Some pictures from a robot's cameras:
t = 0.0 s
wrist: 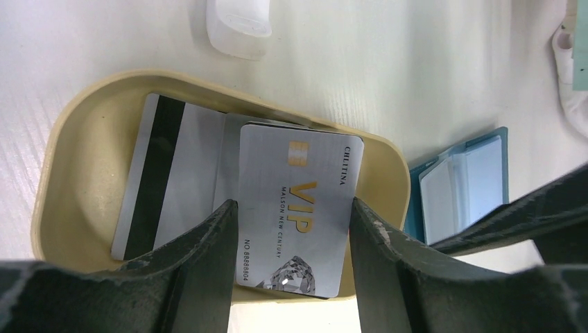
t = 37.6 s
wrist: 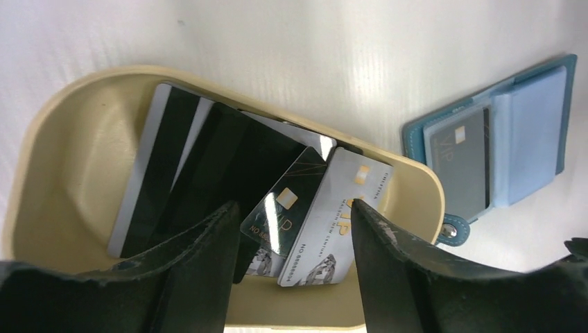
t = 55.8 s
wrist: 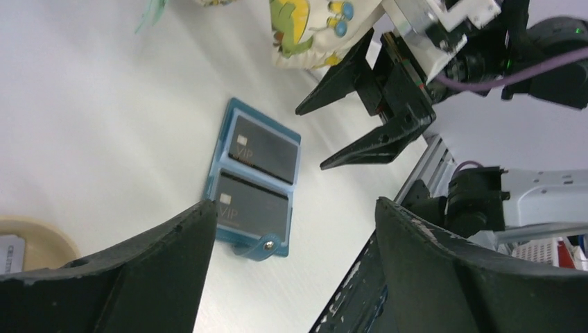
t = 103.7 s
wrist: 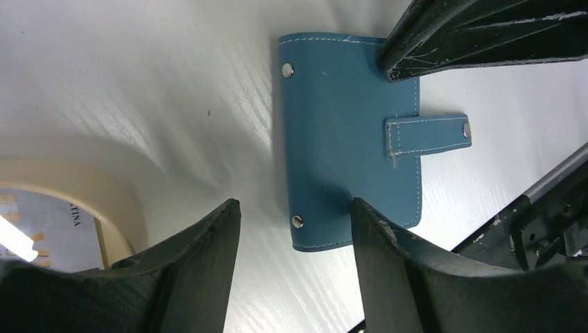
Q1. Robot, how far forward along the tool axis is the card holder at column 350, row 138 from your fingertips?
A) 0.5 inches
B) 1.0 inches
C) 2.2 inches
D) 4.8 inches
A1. B

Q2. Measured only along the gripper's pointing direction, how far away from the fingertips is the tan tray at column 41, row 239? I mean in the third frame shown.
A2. 0.2 inches.

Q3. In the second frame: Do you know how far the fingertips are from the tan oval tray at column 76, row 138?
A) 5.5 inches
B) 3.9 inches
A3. B

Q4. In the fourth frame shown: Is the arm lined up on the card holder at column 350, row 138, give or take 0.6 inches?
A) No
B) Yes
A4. A

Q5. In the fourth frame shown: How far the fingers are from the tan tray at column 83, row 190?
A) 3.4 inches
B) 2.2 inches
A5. A

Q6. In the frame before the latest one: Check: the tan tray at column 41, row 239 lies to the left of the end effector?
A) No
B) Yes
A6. B

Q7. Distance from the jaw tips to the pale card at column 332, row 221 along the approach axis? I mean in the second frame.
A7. 0.3 inches.

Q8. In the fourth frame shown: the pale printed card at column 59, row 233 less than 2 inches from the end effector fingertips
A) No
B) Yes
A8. A

